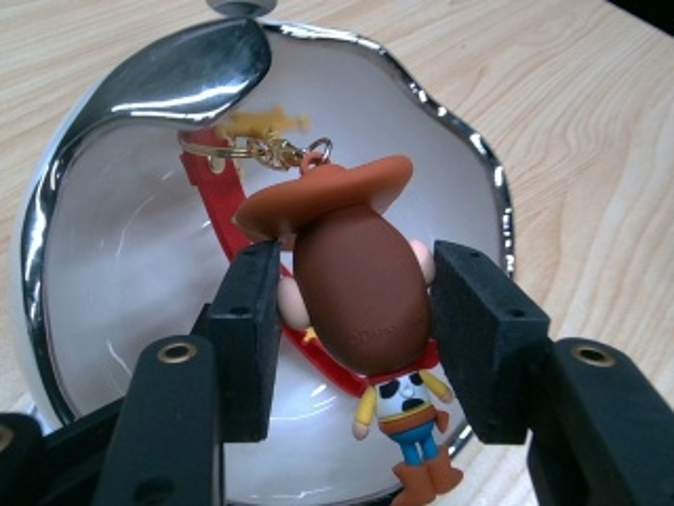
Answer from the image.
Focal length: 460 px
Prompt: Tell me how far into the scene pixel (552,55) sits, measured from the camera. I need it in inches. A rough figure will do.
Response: 13

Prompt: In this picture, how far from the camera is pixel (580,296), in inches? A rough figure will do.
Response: 9

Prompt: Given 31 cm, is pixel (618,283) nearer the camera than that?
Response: yes

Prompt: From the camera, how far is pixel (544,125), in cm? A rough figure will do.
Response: 29

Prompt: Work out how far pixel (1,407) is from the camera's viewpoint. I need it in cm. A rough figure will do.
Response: 16

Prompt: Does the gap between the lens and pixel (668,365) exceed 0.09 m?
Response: yes

